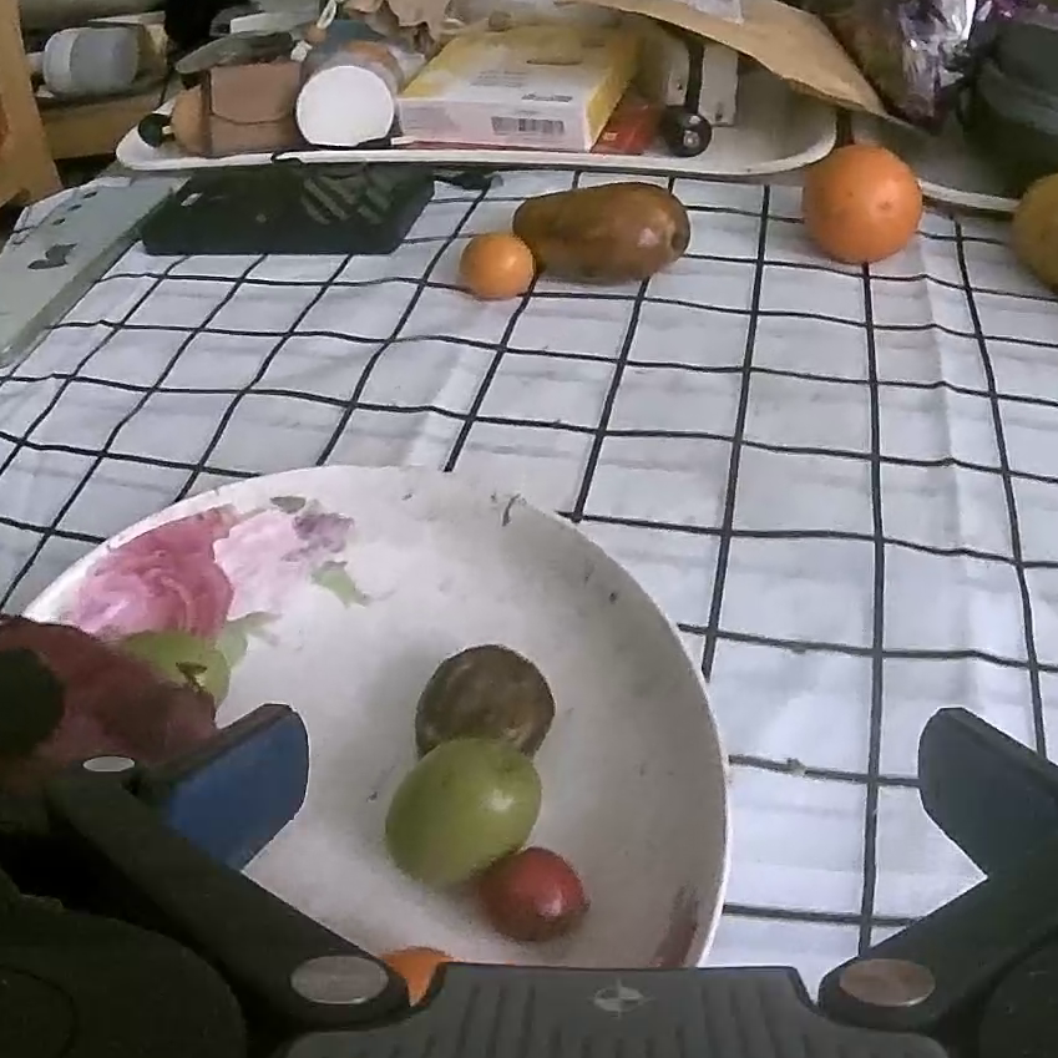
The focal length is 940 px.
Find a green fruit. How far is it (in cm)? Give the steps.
Position in the image: (465, 805)
Opposite edges: (426, 755), (495, 861)
Size in the image = √((495 - 426)² + (861 - 755)²) = 126 px
Physical size ≈ 2.7 cm
Depth = focal length · physical size / size in the image = 940 · 2.7 / 126 = 20.1 cm
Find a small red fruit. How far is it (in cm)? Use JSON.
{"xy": [535, 900], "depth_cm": 18.2}
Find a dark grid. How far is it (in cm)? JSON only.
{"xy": [901, 490], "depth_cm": 29.4}
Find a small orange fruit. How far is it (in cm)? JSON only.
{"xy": [860, 197], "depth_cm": 36.6}
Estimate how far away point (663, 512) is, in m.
0.29
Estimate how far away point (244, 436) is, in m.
0.33
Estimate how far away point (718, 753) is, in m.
0.19
